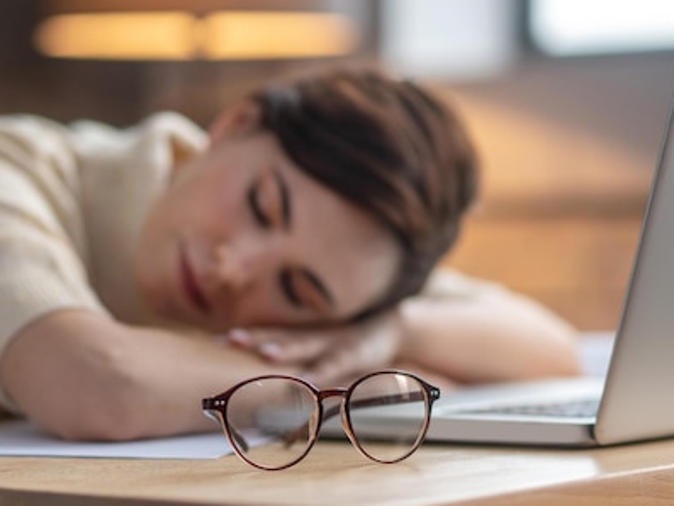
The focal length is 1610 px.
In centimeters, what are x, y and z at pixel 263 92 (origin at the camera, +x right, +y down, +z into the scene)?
(-6, -14, 143)

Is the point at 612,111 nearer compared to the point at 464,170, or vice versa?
the point at 464,170

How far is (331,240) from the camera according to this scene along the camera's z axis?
4.26 ft

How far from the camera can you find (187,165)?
4.74 feet

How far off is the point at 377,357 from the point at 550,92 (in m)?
1.21

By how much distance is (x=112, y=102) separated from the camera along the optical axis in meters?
2.98

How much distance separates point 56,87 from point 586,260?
3.78 feet

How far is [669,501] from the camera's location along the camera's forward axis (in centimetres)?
80

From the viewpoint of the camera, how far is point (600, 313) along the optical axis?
7.96 feet

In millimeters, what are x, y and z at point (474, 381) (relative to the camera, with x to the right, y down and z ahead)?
(131, 122, 1534)

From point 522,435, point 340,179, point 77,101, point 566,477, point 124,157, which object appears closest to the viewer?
point 566,477

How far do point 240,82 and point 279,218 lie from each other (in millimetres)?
1524

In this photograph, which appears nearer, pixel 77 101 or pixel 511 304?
pixel 511 304

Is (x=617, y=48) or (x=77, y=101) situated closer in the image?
(x=617, y=48)

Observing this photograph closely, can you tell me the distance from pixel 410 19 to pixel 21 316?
1.73 meters

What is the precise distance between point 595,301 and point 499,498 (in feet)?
5.76

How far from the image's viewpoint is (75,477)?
770 millimetres

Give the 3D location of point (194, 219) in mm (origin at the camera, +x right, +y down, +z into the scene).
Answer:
(-119, -28, 1344)

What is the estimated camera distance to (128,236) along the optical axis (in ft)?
4.74

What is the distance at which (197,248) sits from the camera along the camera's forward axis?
1337mm

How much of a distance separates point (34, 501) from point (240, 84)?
2.13 m

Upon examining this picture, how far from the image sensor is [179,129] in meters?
1.59

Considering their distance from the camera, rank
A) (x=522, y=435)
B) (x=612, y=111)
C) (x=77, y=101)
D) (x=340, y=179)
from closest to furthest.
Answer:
(x=522, y=435)
(x=340, y=179)
(x=612, y=111)
(x=77, y=101)
